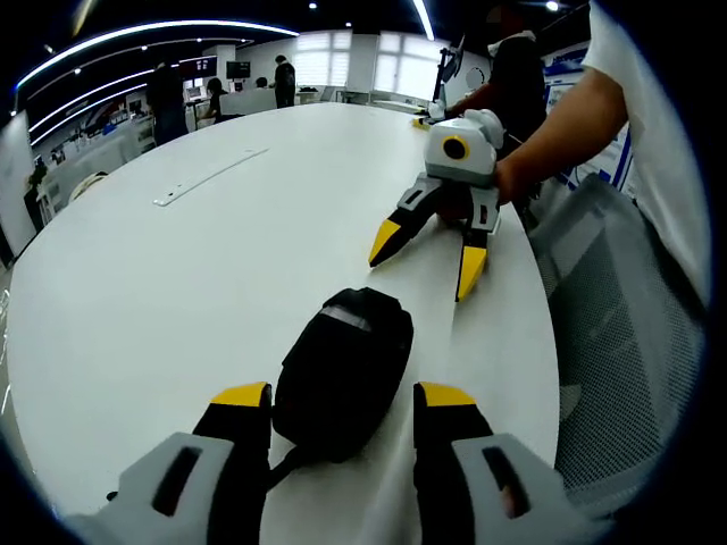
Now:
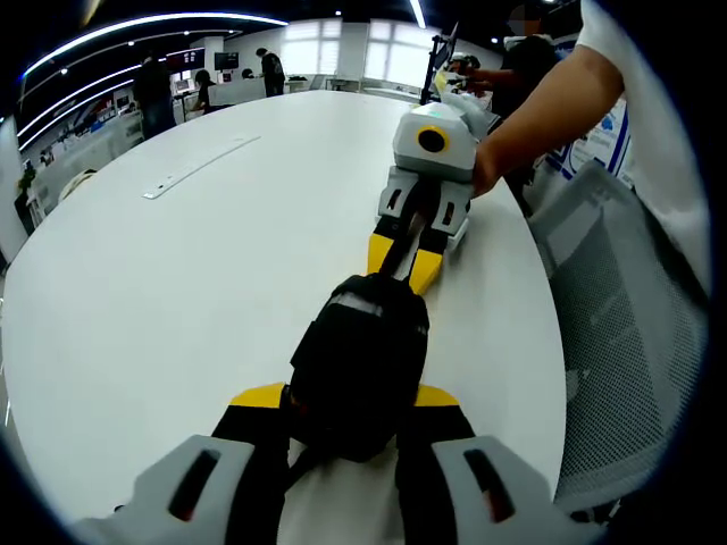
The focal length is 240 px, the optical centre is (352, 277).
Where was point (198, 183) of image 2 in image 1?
[207, 192]
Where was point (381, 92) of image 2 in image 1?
[390, 105]
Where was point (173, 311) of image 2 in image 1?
[178, 312]
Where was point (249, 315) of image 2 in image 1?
[250, 319]
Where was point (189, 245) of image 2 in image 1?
[196, 251]
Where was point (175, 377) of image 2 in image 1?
[176, 374]
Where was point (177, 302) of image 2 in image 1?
[183, 304]
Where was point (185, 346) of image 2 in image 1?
[188, 346]
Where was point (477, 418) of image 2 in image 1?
hidden
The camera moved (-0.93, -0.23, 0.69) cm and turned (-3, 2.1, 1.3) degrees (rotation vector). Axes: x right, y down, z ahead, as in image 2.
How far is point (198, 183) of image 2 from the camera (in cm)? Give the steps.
Match in image 1: (207, 192)
Lens distortion: too large to triangulate
Estimated depth: about 29.5 cm
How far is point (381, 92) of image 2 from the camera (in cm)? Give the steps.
Match in image 1: (390, 105)
Lens distortion: too large to triangulate
Estimated depth: about 259.6 cm
